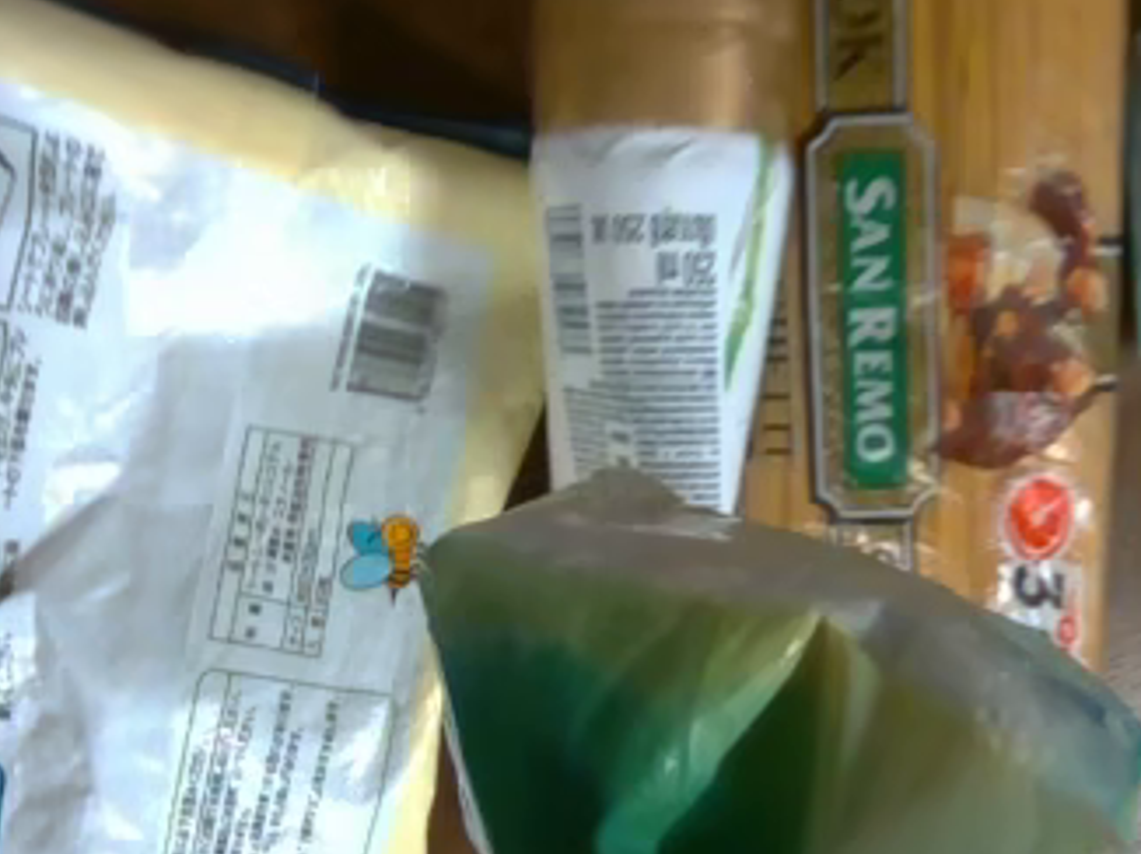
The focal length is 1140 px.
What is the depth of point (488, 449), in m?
0.232
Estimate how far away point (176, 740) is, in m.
0.211
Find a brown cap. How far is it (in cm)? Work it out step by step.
Position in the image: (663, 29)
Edges: (533, 44), (792, 47)
Span in the image = sqrt((792 - 533)^2 + (47 - 44)^2) = 259 px
Actual span ≈ 4.6 cm
Distance from the camera = focal length * actual span / span in the image = 1140 * 4.6 / 259 = 20.2 cm
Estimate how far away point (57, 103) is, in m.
0.186
